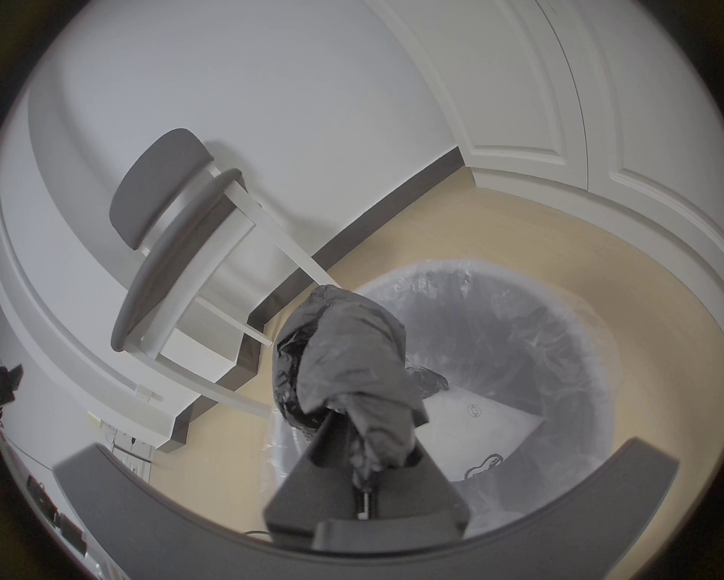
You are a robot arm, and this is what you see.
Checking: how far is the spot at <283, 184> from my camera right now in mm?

~617 mm

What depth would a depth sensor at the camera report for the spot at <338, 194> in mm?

~692 mm

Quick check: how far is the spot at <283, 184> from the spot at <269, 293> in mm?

~452 mm

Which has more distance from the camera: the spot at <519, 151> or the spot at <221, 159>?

the spot at <221, 159>

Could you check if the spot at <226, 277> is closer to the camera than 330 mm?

no

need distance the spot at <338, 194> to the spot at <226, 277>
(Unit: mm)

~569 mm

